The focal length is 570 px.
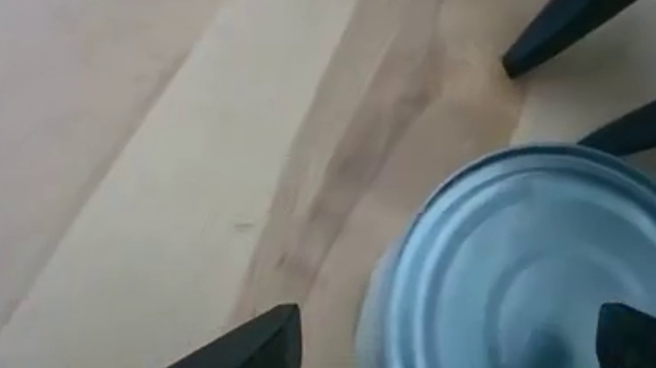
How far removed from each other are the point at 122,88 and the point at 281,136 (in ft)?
0.129

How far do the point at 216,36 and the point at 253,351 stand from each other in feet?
0.326

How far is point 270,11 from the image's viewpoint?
163mm

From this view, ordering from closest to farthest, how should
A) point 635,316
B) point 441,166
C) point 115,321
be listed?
1. point 635,316
2. point 115,321
3. point 441,166

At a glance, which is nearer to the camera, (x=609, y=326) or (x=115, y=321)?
(x=609, y=326)

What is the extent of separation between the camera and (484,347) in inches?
4.11

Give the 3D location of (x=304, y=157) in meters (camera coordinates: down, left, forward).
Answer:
(-0.006, 0.005, 0.148)

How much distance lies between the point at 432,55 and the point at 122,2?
0.084 metres

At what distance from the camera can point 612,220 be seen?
118mm

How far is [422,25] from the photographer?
171 mm

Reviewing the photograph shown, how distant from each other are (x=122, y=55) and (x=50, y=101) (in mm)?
20

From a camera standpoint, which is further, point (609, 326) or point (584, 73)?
point (584, 73)

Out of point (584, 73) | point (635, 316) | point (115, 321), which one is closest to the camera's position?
point (635, 316)

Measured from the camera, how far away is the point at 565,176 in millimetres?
120

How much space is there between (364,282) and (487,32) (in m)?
0.089

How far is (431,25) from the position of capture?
0.562 feet

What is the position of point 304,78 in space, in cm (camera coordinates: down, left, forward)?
(-2.8, 0.6, 15.7)

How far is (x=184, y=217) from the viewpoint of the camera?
0.451 feet

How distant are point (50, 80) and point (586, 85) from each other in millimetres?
149

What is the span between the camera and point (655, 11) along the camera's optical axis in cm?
19.1

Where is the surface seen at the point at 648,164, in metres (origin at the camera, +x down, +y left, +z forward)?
(-0.006, -0.099, 0.166)

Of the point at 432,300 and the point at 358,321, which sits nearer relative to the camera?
the point at 432,300

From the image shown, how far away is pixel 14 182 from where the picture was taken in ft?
0.442
